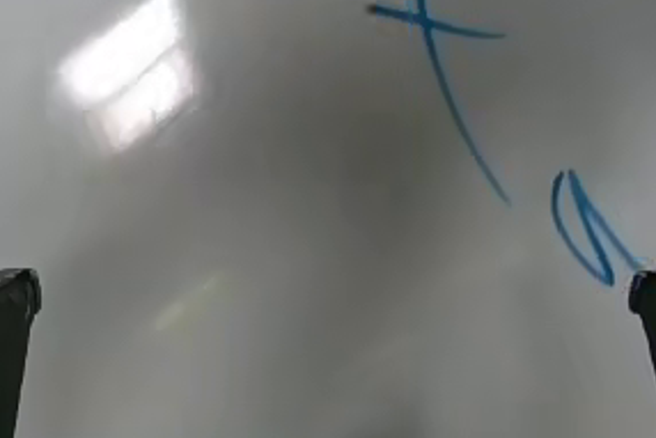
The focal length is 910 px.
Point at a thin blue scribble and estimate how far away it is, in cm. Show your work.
Pixel: (595, 221)
Endpoints: (553, 185), (613, 268)
Span in the image = sqrt((613 - 553)^2 + (268 - 185)^2) = 102 px
Real span ≈ 2.0 cm
Distance from the camera = focal length * real span / span in the image = 910 * 2.0 / 102 = 17.8 cm
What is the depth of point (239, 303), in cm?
15.1
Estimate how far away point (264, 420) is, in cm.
14.9
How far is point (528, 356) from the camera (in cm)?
16.4
